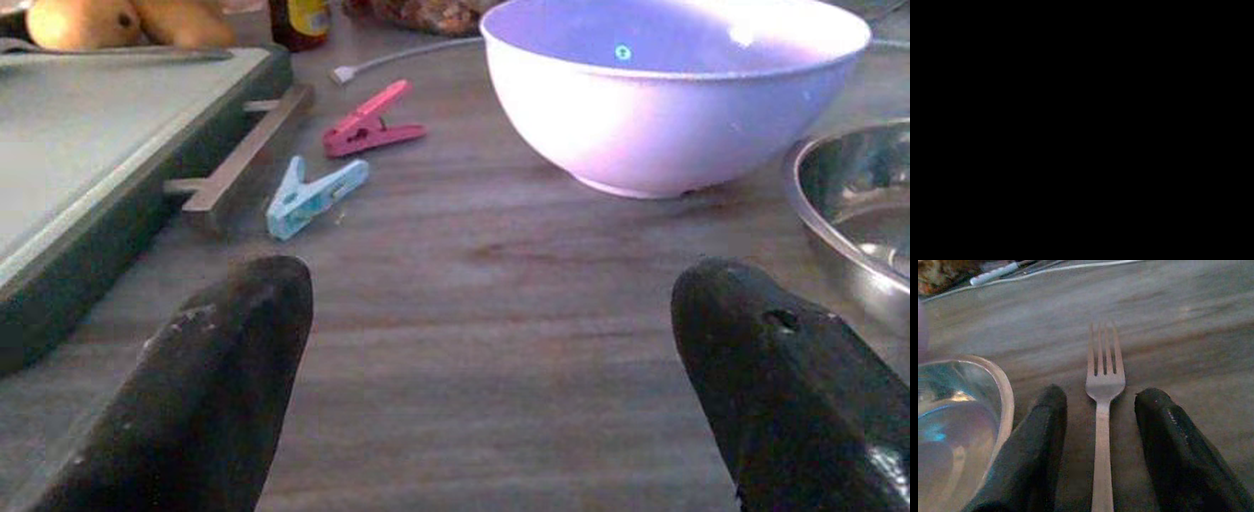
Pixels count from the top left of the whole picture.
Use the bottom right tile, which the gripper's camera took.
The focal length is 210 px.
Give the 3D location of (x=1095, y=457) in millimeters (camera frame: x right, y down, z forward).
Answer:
(4, 30, 91)

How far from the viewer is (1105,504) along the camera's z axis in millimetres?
74

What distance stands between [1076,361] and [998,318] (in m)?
0.14

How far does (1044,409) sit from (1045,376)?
76 mm

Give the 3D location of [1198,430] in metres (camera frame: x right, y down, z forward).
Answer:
(0.036, 0.014, 0.068)

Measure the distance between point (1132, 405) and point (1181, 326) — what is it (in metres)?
0.08

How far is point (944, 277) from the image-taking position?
379 millimetres

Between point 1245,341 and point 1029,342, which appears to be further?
point 1029,342

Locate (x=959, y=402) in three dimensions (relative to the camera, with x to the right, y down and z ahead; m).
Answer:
(-0.082, 0.011, 0.138)

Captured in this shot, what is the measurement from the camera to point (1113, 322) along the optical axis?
175mm

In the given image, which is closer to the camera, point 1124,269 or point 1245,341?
point 1245,341

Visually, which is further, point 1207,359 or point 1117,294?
point 1117,294

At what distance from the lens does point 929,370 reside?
4.97 inches

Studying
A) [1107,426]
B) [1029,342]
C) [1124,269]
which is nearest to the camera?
[1107,426]

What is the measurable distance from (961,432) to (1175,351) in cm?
13.9

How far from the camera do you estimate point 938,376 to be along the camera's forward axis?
13.0cm

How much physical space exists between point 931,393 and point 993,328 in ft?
0.37

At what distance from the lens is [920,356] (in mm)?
167

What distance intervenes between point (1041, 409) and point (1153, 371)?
7.9 centimetres

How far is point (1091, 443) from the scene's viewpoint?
0.10 metres

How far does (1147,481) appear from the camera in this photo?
0.268 ft

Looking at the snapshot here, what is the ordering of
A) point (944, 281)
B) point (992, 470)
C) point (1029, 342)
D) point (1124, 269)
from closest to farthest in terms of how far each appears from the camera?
point (992, 470) → point (1029, 342) → point (1124, 269) → point (944, 281)

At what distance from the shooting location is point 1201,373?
118mm
